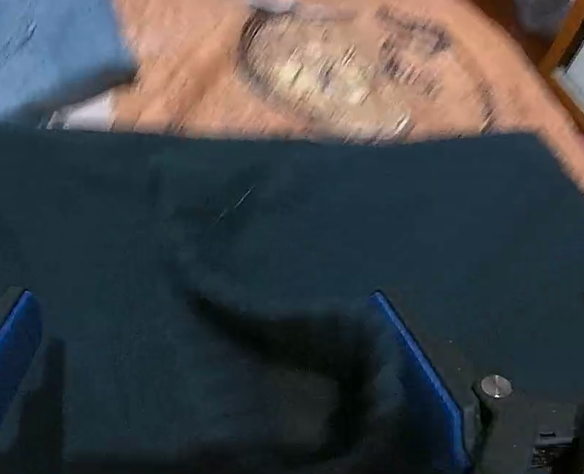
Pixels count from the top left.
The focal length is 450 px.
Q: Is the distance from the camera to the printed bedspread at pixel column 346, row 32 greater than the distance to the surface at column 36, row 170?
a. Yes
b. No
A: a
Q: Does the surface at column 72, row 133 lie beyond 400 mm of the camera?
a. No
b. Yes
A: a
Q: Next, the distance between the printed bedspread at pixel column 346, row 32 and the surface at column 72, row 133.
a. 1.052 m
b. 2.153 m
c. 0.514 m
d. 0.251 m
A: d
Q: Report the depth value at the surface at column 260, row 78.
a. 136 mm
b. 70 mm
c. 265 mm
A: c
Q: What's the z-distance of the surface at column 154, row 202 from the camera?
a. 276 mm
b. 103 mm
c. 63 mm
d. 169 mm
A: d
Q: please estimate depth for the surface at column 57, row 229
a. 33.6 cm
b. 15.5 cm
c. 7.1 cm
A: b
